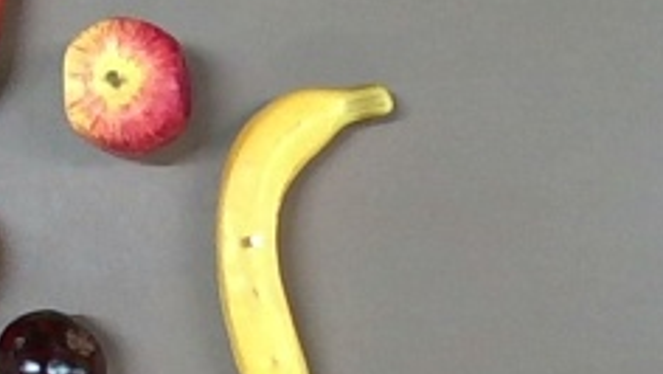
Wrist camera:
Along the image's vertical axis, the banana is displaced from the dark fruit at (46,369) in this direction: up.
To place the apple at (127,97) at the banana, the robot would have to move it horizontally to the right in the image.
The photo shows the banana, relative to the dark fruit at (46,369), on the right.
The dark fruit at (46,369) is the target; the vertical direction the apple needs to travel in the image is down.
